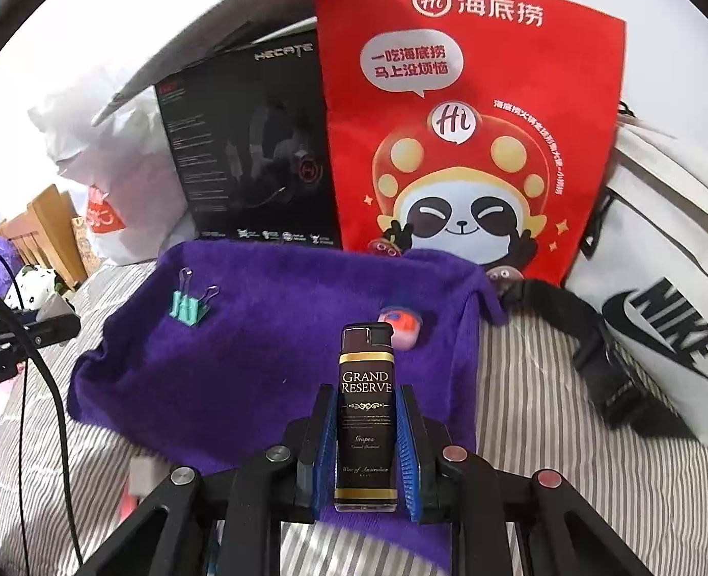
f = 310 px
Prompt: I'd like to know how much farther the spot at (318, 258) is than the spot at (291, 495) from where the camera is.
1. 401 mm 2. 224 mm
Response: 2

Prompt: How far into the scene is the spot at (397, 231), counting from the camera?
1. 275 mm 2. 188 mm 3. 128 mm 4. 87 mm
Response: 1

Prompt: Say how far the spot at (397, 231) is from the spot at (117, 427).
1. 483 mm 2. 190 mm 3. 303 mm
Response: 3

Prompt: Where along the depth axis is the spot at (200, 202), counting from the camera?
1. 349 mm 2. 197 mm
Response: 1

